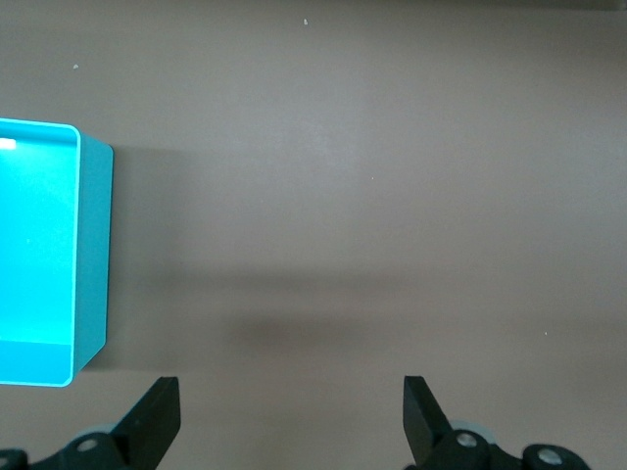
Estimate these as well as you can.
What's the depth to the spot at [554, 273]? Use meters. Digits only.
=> 0.593
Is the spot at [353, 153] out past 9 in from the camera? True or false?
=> true
